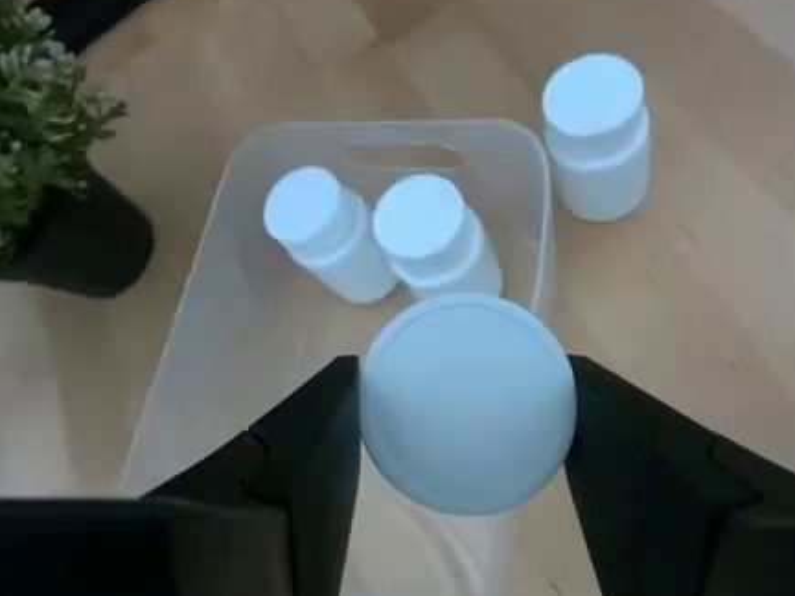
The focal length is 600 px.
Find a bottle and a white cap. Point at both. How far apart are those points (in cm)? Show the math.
Bottle: at (595, 103), depth ≈ 21.7 cm
White cap: at (468, 396), depth ≈ 9.4 cm
Offset in the image plane ≈ 10.5 cm
Depth offset = 21.7 - 9.4 = 12.3 cm
Straight-line distance = sqrt(offset in the image plane^2 + depth offset^2) = sqrt(10.5^2 + 12.3^2) = 16.2 cm
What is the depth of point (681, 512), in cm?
6.4
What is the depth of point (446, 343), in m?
0.096
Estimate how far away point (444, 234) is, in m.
0.216
